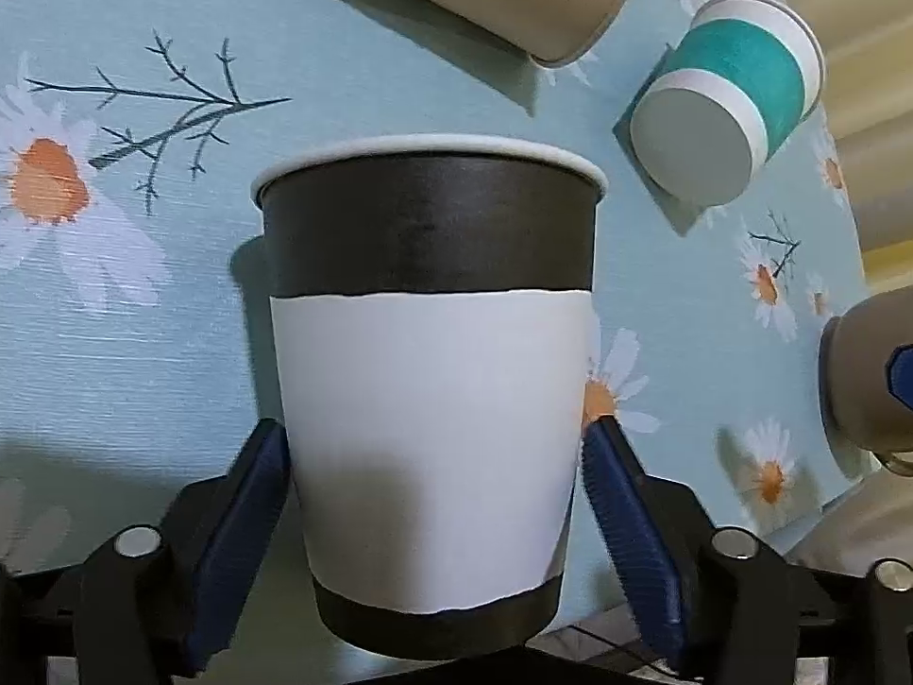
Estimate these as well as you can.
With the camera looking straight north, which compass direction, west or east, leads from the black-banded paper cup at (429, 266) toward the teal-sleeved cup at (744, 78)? east
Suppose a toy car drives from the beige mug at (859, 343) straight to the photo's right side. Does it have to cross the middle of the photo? no
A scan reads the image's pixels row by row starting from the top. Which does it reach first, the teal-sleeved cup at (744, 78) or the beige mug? the teal-sleeved cup
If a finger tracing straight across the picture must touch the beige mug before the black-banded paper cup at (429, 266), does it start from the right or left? right
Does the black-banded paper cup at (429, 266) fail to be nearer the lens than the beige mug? no
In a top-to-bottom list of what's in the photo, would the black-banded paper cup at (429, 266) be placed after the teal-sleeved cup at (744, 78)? yes
